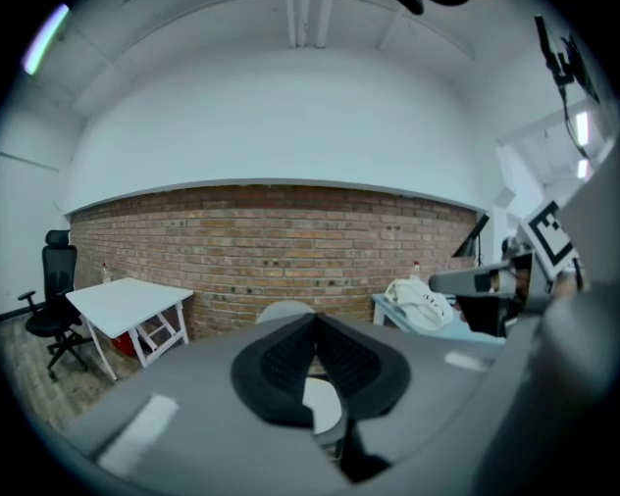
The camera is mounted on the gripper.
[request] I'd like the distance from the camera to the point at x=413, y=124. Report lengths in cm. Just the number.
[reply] 73.0
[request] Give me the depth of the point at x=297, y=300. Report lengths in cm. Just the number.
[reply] 89.2
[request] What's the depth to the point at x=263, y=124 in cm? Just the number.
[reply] 67.5
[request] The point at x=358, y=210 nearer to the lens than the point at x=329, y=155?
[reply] nope
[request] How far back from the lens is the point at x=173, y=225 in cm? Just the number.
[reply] 80.4
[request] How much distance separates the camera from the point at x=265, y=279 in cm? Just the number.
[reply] 87.1
